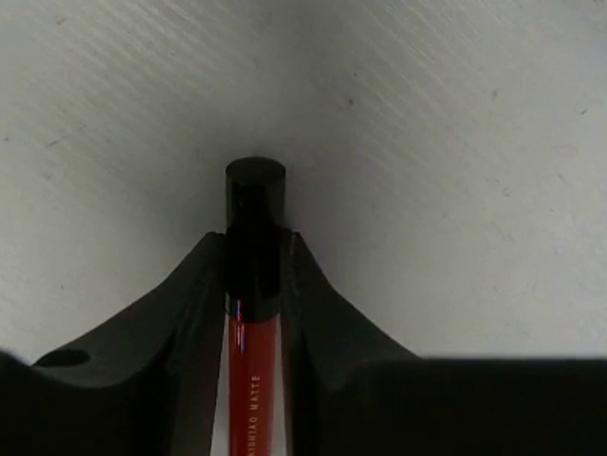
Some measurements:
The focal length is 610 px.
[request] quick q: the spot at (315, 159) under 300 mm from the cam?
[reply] yes
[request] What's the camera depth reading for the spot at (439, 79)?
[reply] around 124 mm
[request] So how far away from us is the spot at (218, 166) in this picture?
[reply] around 140 mm
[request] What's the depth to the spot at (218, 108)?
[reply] around 132 mm
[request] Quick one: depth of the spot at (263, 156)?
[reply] around 137 mm
